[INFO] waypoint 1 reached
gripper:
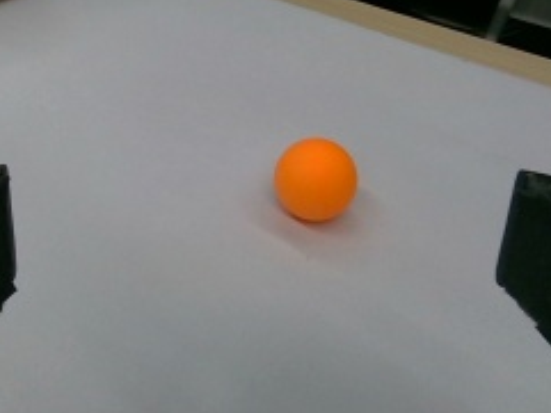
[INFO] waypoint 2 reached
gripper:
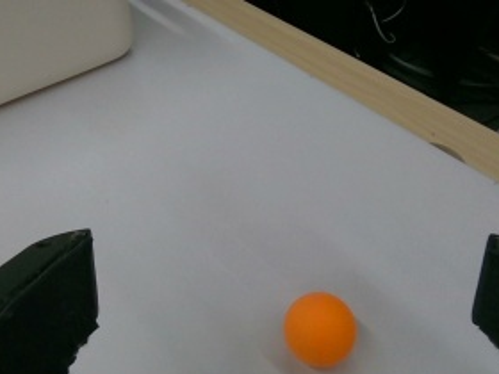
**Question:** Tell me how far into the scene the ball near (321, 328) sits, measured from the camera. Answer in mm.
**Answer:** 194

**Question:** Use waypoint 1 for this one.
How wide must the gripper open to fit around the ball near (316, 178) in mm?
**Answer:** 38

